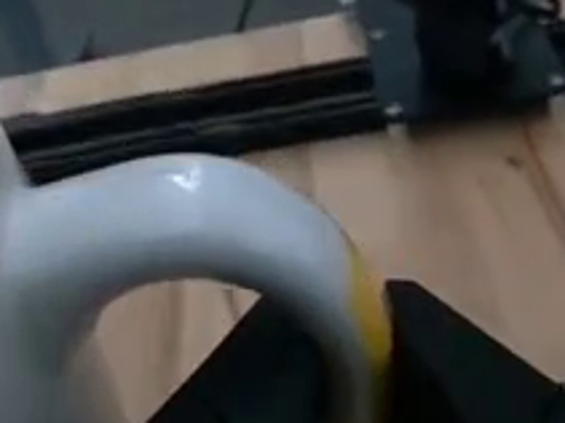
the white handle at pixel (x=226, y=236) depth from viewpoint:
87 mm
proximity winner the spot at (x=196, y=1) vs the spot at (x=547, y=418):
the spot at (x=547, y=418)
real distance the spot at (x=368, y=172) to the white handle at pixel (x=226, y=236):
487 mm
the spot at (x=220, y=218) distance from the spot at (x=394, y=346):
23 mm
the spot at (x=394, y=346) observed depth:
91 mm
